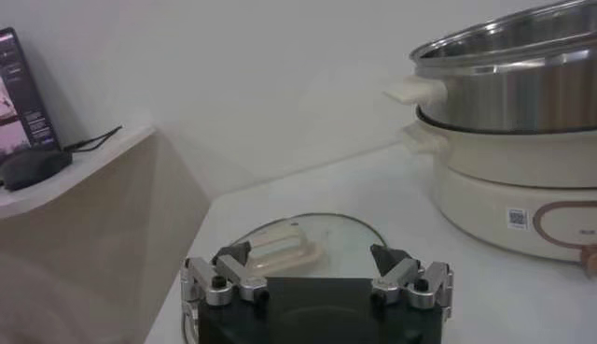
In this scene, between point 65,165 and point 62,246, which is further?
point 62,246

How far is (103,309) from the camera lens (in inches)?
34.65

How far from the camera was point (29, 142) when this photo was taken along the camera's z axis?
625 mm

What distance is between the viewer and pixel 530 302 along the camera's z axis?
0.941 feet

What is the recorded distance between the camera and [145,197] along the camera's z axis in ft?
2.439

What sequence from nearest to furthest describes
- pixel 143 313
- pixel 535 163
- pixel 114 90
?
pixel 535 163, pixel 114 90, pixel 143 313

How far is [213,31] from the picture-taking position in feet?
1.985

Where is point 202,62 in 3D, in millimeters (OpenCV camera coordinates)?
(-199, -227, 627)

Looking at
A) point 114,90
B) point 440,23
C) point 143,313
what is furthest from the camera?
point 143,313

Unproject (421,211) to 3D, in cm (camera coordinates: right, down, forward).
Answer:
(18.0, 5.7, 45.4)

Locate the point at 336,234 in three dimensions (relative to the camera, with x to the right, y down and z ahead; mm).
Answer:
(55, 91, 461)

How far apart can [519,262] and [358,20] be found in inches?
19.32

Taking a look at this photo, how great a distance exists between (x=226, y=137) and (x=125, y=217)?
1.115 ft

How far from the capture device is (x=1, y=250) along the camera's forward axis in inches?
31.39

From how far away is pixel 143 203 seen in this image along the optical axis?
2.457ft

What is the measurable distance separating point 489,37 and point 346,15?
0.269 metres

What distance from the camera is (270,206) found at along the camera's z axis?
0.607 m

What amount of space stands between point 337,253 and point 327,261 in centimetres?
1.8

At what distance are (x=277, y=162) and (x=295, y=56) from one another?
0.232m

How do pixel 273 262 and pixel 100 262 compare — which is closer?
pixel 273 262

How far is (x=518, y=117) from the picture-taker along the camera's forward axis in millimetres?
260

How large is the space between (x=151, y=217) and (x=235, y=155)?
276 mm

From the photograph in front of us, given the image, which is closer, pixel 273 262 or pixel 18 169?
pixel 273 262
